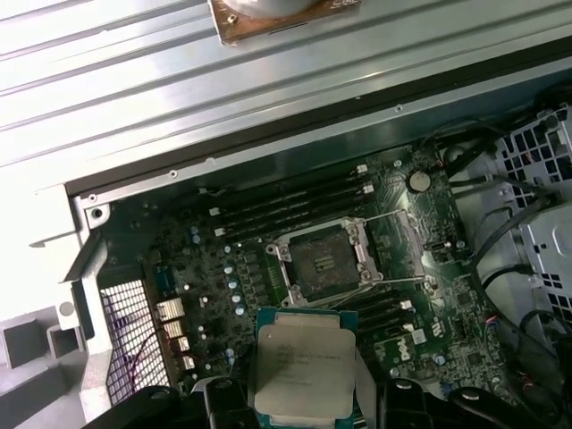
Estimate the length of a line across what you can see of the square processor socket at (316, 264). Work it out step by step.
Physical size ≈ 8.5 cm
Opposite edges: (284, 276), (367, 247)
Size in pixels = sqrt((367 - 284)^2 + (276 - 247)^2) = 88 px
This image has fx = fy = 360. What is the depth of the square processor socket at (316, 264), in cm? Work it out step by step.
Depth = focal length * physical size / size in pixels = 360 * 8.5 / 88 = 34.8 cm
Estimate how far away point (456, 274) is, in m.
0.348
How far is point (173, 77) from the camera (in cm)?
38.6
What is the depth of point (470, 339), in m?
0.344
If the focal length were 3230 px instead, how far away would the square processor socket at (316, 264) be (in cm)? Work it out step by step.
Depth = focal length * physical size / size in pixels = 3230 * 8.5 / 88 = 312.0 cm
